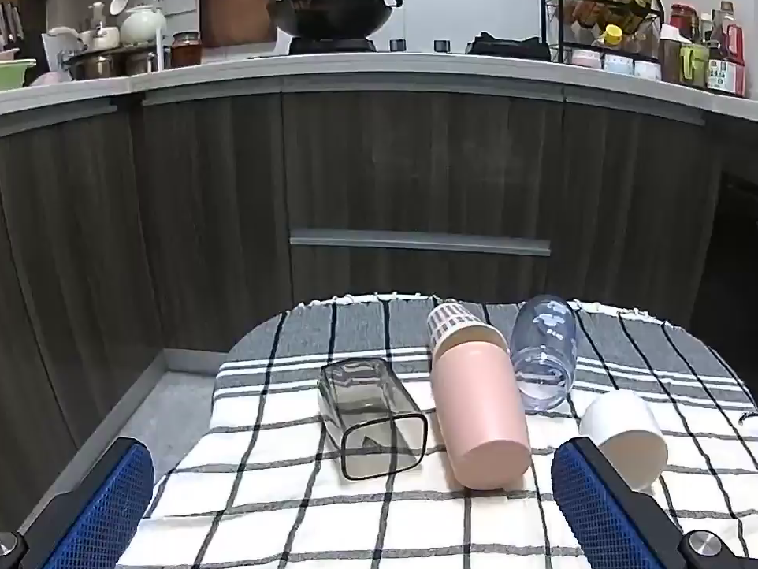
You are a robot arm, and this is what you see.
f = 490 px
Tap the matte pink cup at <482, 425> on its left side, camera view. Does the matte pink cup at <482, 425> end up closer or farther, relative to the white cup at <618, 422>? Answer: closer
If the matte pink cup at <482, 425> were moved to the other side of the white cup at <618, 422>, which way would it travel in the picture, left or right? Answer: right
